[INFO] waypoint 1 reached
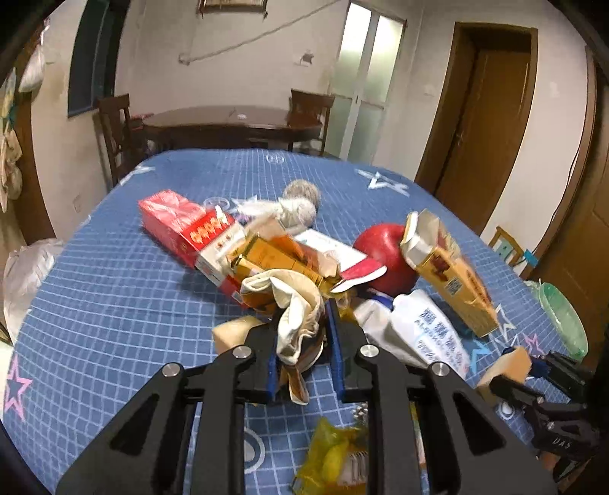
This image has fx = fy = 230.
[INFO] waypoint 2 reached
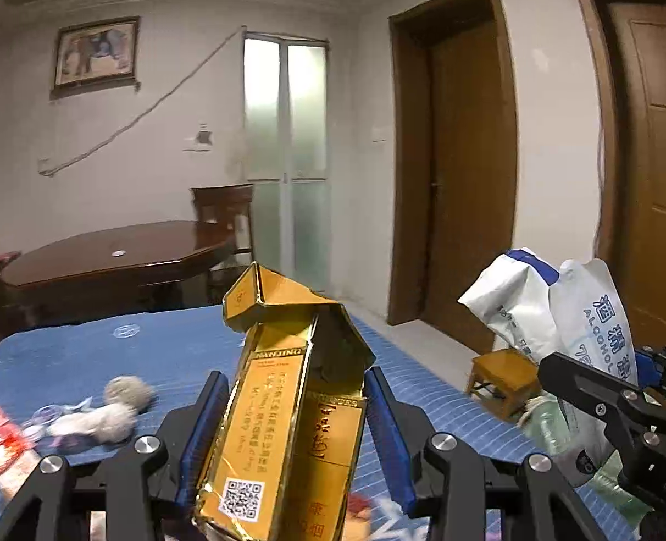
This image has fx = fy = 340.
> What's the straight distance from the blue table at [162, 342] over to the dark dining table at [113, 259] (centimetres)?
83.3 centimetres
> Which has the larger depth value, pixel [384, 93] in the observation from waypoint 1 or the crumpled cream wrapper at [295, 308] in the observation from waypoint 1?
pixel [384, 93] in the observation from waypoint 1
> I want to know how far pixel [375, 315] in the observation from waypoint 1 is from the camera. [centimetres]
17.3 centimetres
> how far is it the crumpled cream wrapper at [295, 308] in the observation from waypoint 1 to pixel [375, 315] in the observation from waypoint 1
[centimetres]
9.7 centimetres
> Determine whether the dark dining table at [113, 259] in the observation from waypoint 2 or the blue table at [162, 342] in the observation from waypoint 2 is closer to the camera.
the blue table
